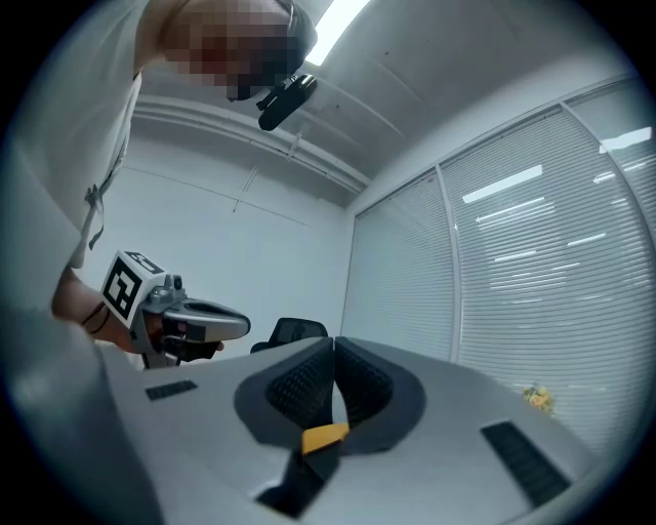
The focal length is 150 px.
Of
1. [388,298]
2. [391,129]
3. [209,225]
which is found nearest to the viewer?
[388,298]

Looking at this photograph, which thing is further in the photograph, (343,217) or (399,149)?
(343,217)

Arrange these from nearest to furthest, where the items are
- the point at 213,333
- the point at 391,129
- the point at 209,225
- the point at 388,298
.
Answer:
the point at 213,333
the point at 388,298
the point at 209,225
the point at 391,129

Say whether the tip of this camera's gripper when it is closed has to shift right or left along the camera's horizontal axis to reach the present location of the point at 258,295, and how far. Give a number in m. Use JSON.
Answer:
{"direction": "left", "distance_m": 0.690}

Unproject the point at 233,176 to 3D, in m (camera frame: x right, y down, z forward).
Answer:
(-1.098, -0.966, 1.458)

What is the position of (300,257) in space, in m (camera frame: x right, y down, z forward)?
(-0.323, -0.045, 1.687)

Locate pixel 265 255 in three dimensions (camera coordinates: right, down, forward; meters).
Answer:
(-0.657, -0.063, 1.518)

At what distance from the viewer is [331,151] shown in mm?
1961

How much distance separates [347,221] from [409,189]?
0.901m

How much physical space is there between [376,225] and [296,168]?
1.323m

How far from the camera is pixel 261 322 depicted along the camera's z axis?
4.529 feet

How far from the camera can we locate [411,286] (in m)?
0.970

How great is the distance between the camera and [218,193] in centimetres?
136.6

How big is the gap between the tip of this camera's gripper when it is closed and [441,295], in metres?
0.940

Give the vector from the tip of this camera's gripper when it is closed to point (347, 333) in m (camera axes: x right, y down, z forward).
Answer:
(0.180, 0.642, 1.307)

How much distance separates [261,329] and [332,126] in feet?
8.016

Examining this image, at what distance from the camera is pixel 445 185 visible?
0.866 m

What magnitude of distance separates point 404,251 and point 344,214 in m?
1.165

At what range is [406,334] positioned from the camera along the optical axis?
89.5 cm

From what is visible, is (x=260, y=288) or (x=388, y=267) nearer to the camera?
(x=388, y=267)

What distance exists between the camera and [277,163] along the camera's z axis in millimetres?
1739

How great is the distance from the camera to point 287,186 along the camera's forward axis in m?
1.757

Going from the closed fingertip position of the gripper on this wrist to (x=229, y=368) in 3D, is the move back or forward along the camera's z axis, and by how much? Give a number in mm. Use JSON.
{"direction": "back", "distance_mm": 53}

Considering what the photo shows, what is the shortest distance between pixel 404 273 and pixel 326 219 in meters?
1.224

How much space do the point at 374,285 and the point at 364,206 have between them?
91.2cm

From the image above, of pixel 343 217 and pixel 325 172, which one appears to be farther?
pixel 343 217

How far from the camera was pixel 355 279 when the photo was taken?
5.067ft
